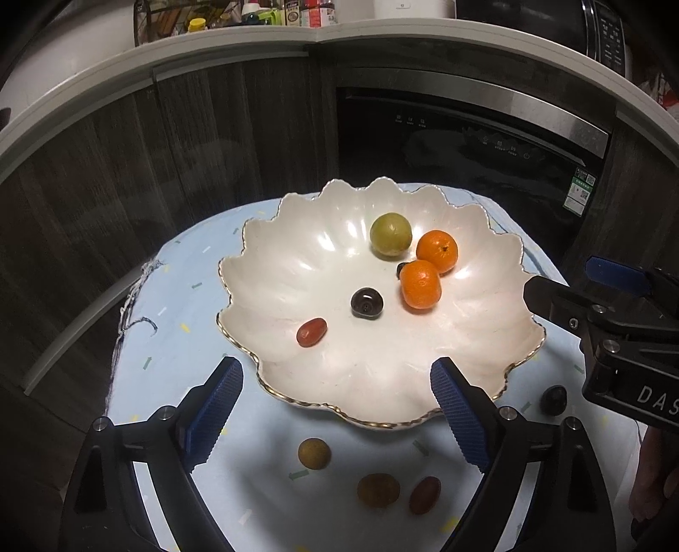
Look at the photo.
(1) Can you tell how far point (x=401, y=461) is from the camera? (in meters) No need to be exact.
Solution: 0.15 meters
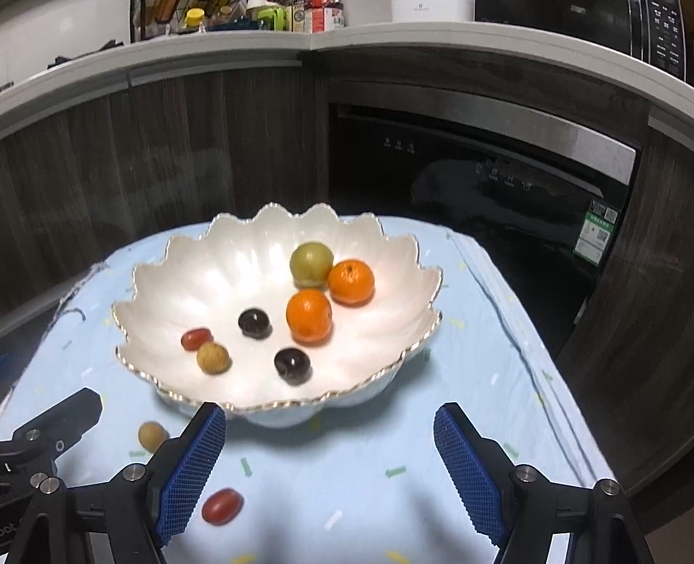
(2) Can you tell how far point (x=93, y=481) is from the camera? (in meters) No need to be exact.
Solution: 0.15 meters
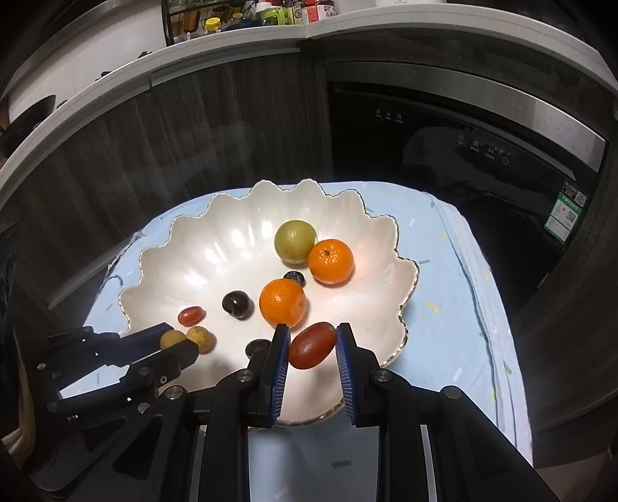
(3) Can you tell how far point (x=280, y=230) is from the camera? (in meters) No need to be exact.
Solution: 0.26 meters
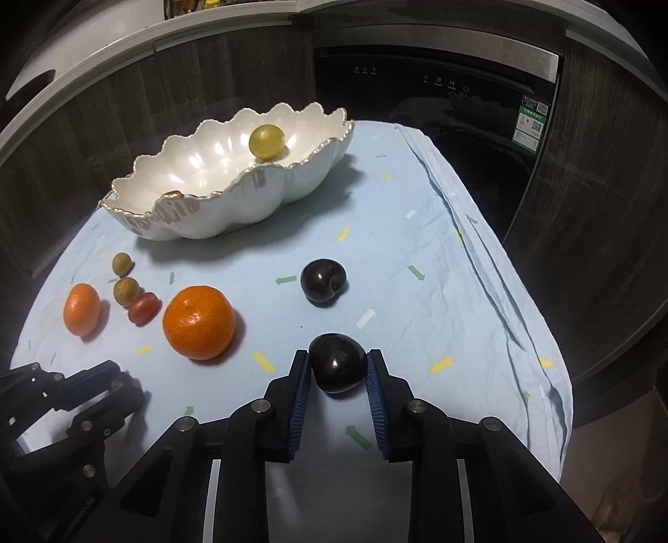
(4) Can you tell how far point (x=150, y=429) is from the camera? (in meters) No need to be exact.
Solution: 0.11 meters
